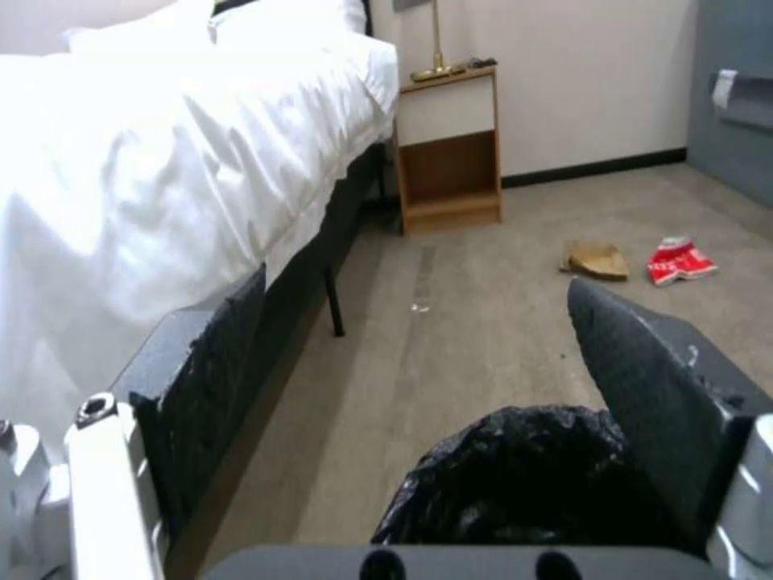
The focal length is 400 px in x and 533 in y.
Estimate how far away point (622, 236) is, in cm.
127.0
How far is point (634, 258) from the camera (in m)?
1.146
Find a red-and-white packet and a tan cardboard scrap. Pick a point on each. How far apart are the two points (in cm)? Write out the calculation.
Red-and-white packet: pixel (679, 259), depth ≈ 103.2 cm
Tan cardboard scrap: pixel (596, 259), depth ≈ 109.2 cm
Offset in the image plane ≈ 19.1 cm
Depth offset = 109.2 - 103.2 = 6.0 cm
Straight-line distance = sqrt(offset in the image plane^2 + depth offset^2) = sqrt(19.1^2 + 6.0^2) = 20.0 cm
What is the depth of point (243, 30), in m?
1.704
